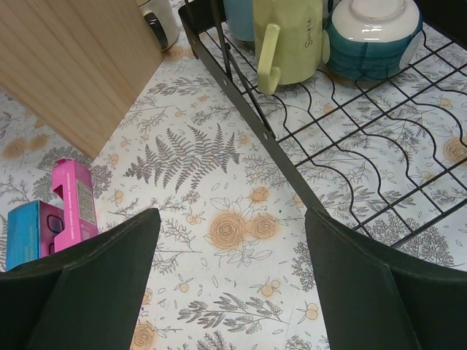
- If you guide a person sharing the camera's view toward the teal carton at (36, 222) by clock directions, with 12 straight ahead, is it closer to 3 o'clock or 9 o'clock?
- 9 o'clock
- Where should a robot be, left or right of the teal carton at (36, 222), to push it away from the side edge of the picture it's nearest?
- Left
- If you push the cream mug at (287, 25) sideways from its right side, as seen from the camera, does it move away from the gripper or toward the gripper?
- Toward the gripper
